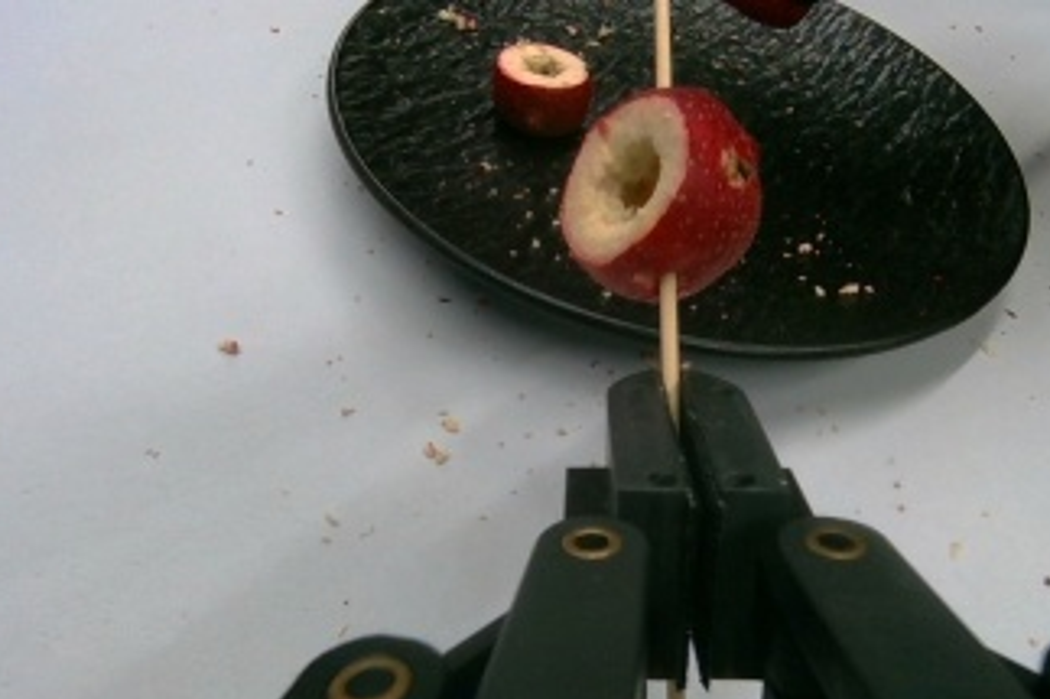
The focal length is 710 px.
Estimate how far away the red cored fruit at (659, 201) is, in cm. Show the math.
Actual size ~ 2.3 cm
Edge pixels: (659, 89), (659, 274)
Size in pixels = 274 - 89 = 185 px
Depth = focal length * actual size / size in pixels = 710 * 2.3 / 185 = 8.8 cm
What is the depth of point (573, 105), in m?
0.20
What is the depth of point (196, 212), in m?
0.18
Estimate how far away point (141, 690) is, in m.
0.12
